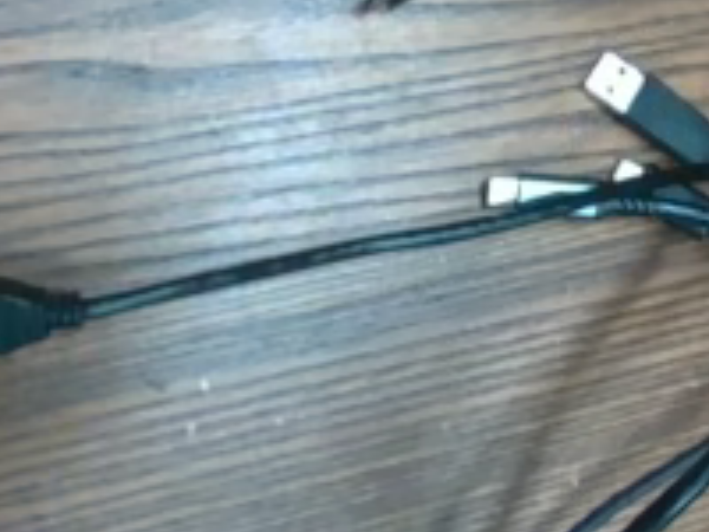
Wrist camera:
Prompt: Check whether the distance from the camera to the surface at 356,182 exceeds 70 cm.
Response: nope

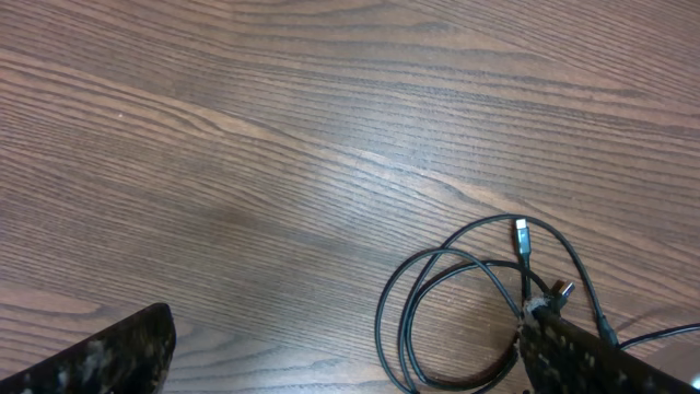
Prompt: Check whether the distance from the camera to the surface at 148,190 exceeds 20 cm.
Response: yep

